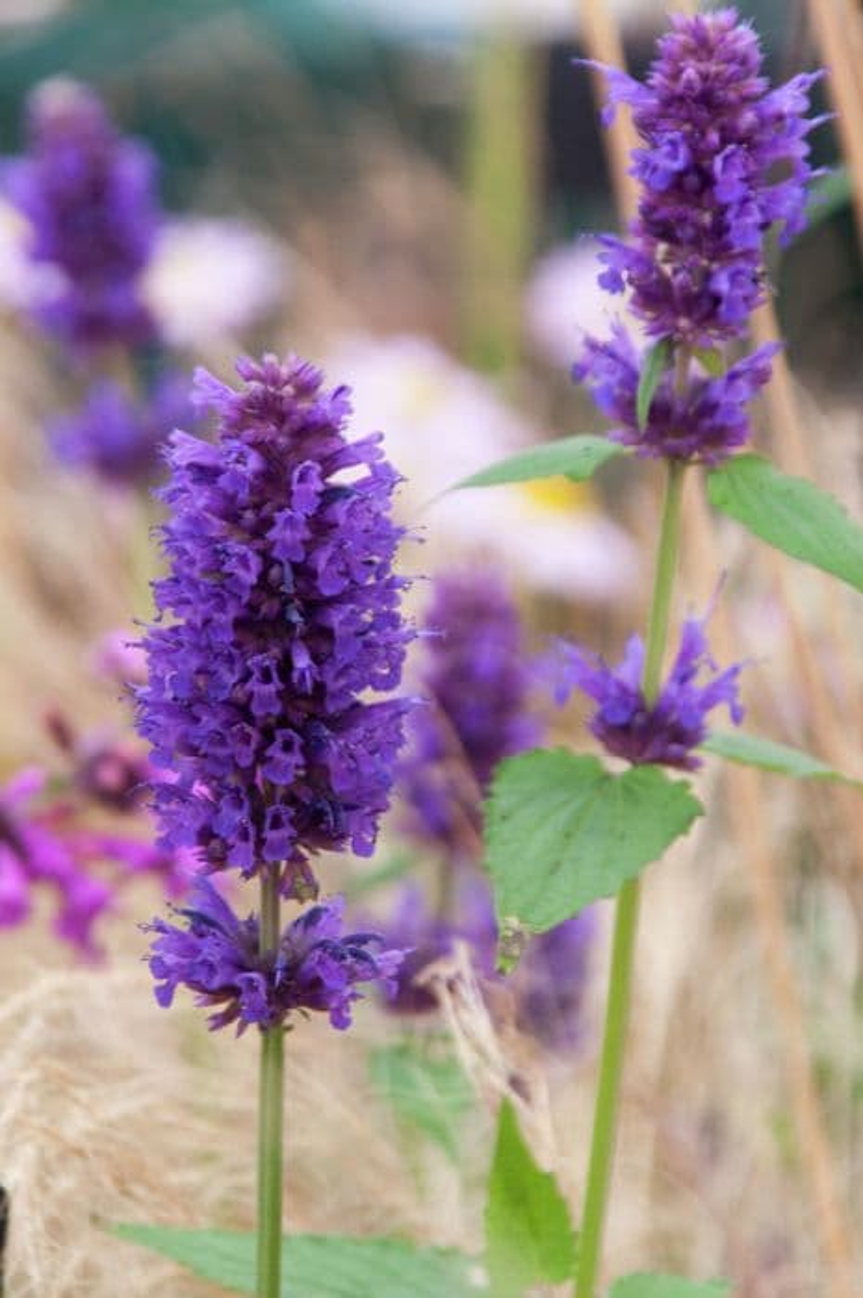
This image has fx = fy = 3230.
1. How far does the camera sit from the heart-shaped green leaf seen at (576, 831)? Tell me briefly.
Roughly 44.4 cm.
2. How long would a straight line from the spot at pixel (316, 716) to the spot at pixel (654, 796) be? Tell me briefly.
Approximately 6.2 cm.
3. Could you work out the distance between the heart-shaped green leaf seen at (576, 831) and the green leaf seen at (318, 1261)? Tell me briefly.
Roughly 7.3 cm in a straight line.
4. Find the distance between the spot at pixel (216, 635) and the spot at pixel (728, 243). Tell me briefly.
They're about 9.1 cm apart.
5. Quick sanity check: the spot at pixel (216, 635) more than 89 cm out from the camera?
no
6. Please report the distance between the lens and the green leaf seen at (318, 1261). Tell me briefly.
The green leaf seen at (318, 1261) sits about 45.8 cm away.
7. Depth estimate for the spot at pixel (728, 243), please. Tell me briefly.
Roughly 43.3 cm.
